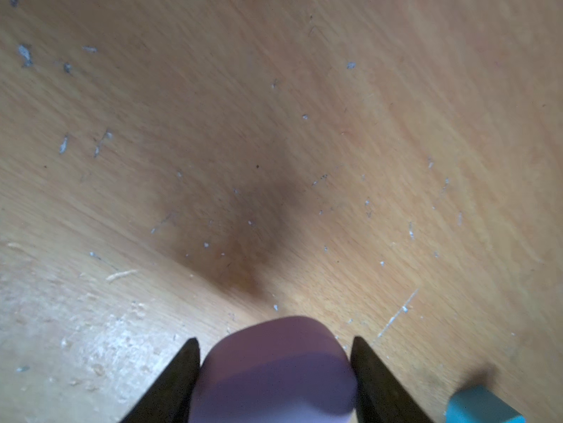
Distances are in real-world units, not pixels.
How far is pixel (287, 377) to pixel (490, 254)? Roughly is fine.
That's roughly 9 inches.

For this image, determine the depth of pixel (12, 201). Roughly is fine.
Estimated at 4 inches.

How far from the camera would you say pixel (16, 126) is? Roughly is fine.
I'd say 4 inches.

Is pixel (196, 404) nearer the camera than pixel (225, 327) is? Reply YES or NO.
YES.

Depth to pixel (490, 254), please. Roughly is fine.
The depth is 9 inches.

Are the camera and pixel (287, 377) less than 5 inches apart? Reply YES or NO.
YES.

